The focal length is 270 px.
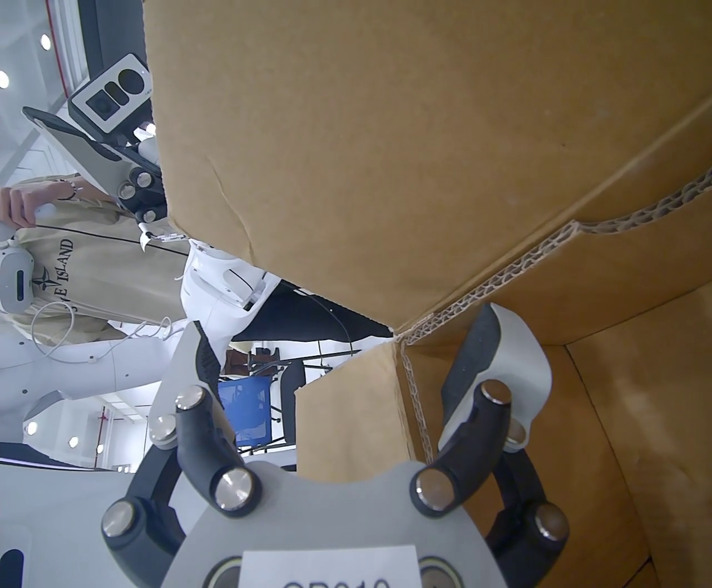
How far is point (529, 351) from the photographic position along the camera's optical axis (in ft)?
0.278

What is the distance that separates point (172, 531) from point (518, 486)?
94 millimetres

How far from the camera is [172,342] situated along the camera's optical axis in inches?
19.27

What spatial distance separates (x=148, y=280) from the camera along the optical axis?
25.63 inches

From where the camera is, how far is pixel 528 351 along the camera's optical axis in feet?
0.279

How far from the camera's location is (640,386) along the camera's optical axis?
167mm

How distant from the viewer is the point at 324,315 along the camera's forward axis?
747 mm

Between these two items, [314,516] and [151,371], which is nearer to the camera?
[314,516]

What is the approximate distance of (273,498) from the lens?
0.059m

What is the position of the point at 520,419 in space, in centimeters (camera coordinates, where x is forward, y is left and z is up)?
(7.9, -5.2, -3.6)

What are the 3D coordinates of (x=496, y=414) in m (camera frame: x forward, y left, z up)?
(0.071, -0.040, -0.031)

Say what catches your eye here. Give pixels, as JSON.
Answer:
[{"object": "box wall", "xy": [413, 400]}]

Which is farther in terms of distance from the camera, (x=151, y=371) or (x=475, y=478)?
(x=151, y=371)

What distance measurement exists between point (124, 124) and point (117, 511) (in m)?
0.263

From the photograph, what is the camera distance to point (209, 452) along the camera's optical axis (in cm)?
6.9

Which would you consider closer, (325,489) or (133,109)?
(325,489)

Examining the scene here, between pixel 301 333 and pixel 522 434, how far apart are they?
69.0cm

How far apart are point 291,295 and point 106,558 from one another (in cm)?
55.0
